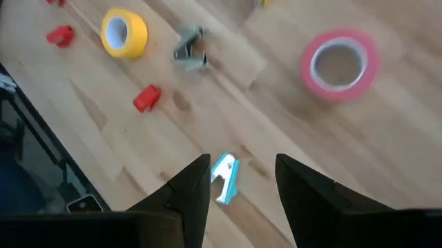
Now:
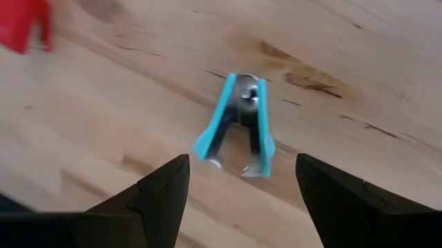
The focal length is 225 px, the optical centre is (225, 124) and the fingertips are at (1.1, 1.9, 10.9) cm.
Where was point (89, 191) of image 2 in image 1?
[133, 185]
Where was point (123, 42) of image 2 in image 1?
[185, 121]
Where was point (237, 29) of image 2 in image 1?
[234, 135]
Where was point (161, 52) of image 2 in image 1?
[200, 132]
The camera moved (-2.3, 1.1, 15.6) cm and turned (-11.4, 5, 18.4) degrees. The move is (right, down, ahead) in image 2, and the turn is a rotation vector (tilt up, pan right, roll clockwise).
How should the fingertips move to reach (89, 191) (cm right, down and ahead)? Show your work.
In image 1: (133, 185)
Lens distortion: small
Corrected for the turn = (133, 185) rotated by (11.4, -5, -18.4) degrees = (131, 169)
Shift in x = 131 − 89 = 42 px
Pixels from centre = 131 − 225 = -94 px
Depth = (focal length × move right − pixels from centre × move ahead) ÷ shift = (225 × (-2.3) − (-94) × 15.6) ÷ 42 = (-517.5 − (-1466.4)) ÷ 42 = 948.9 ÷ 42 = 22.6 cm
Right of the camera ≈ -13.8 cm
Down from the camera ≈ 6.9 cm
Offset = (right, down, depth) − fingertips = (-13.8, 6.9, 22.6) − (1.1, 1.9, 10.9) = (-14.9, 5.0, 11.7) cm
Would the fingertips close on that exact spot? no
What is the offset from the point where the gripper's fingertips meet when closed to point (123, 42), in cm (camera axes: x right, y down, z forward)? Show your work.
In image 1: (185, 121)
Lens distortion: small
Corrected for the turn = (185, 121) rotated by (11.4, -5, -18.4) degrees = (158, 92)
Shift in y = 92 − 42 = 50 px
Pixels from centre = 92 − 124 = -32 px
Depth = (focal length × move down − pixels from centre × move ahead) ÷ shift = (225 × 1.1 − (-32) × 15.6) ÷ 50 = (247.5 − (-499.2)) ÷ 50 = 746.7 ÷ 50 = 14.9 cm
Right of the camera = (x − centre x) × depth ÷ focal length = (123 − 225) × 14.9 ÷ 225 = -6.8 cm
Down from the camera = (y − centre y) × depth ÷ focal length = (42 − 124) × 14.9 ÷ 225 = -5.4 cm
Offset = (right, down, depth) − fingertips = (-6.8, -5.4, 14.9) − (1.1, 1.9, 10.9) = (-7.9, -7.3, 4.0) cm
Would the fingertips close on that exact spot? no
